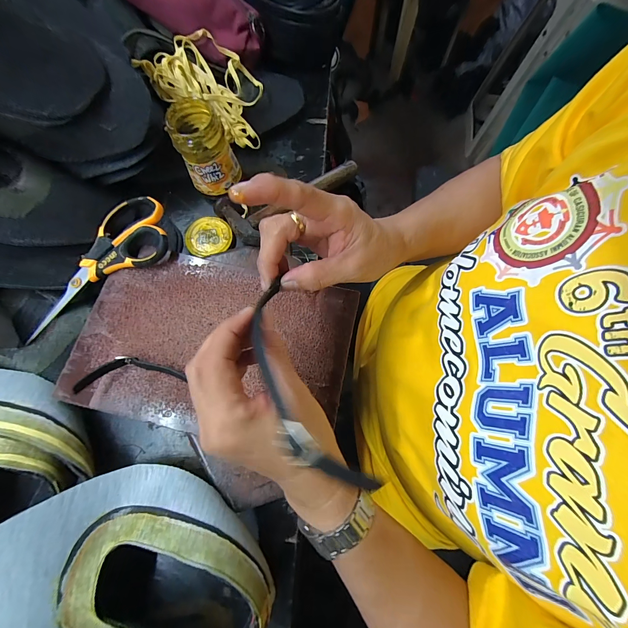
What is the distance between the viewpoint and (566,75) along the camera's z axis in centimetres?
85.1

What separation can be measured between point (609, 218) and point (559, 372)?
8.5 cm

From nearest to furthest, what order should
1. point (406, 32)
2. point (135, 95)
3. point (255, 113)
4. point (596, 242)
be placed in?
point (596, 242), point (135, 95), point (255, 113), point (406, 32)

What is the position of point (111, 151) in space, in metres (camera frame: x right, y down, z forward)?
(-0.222, -0.179, 0.324)

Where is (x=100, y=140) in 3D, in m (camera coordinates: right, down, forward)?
(-0.226, -0.184, 0.313)

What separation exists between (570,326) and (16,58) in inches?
18.68

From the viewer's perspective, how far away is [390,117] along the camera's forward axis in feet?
4.454

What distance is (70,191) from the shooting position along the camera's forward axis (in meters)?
0.316

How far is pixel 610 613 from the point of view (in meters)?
0.125

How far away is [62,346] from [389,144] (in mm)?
1487

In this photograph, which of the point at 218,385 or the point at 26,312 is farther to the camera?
the point at 26,312

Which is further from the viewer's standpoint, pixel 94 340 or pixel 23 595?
pixel 94 340

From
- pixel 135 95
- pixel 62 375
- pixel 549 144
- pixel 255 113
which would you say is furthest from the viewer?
pixel 255 113

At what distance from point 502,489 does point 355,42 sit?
166.0 cm

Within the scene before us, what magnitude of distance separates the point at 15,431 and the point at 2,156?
0.875 ft

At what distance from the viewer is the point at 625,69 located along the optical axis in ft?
0.556

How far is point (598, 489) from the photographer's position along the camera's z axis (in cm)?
13.5

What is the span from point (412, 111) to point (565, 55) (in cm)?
60.2

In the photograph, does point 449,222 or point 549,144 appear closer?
point 549,144

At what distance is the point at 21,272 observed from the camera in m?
0.300

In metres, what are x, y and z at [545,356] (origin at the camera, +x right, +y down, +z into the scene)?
(0.133, 0.024, 0.170)

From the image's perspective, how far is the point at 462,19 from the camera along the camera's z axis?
1012 millimetres

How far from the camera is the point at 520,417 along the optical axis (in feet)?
0.561
